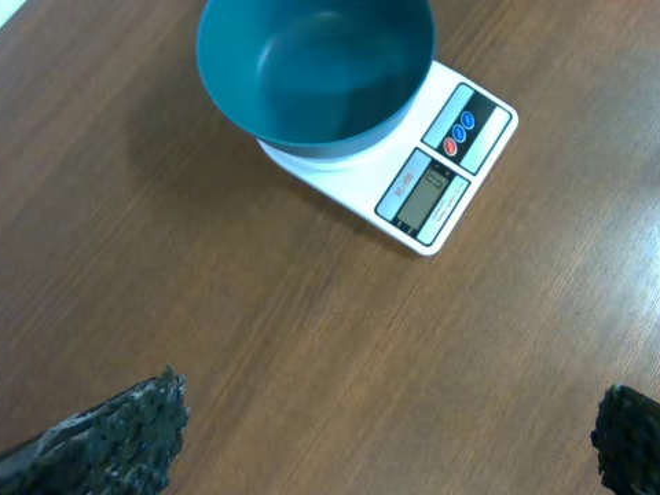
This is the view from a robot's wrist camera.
Q1. Figure out whether the blue bowl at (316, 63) lies left or right of the hand.
A1. Pretty sure it's left.

Q2. I need the approach-axis distance from the fingertips to the white scale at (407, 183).
A2. 11.3 inches or so.

Q3. Does the direction the gripper faces take it within 1 inch of the white scale?
A3. No.

Q4. Find how much the blue bowl is above or below the end effector axis, per the wrist camera.
A4. About 1.8 inches up.

Q5. By how much should the gripper move forward to bring its tips level with the blue bowl?
A5. 13.3 inches in the pointing direction.

